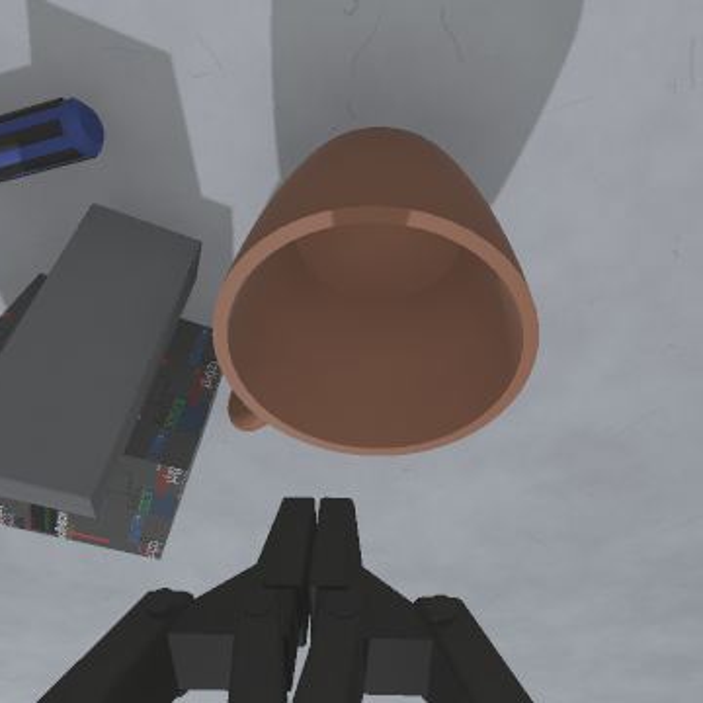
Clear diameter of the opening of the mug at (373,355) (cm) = 7.9
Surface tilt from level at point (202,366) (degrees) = 90
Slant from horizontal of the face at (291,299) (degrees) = 82
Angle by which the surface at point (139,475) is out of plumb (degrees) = 90
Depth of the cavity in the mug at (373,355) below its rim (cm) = 7.2
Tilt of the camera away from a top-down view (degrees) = 41
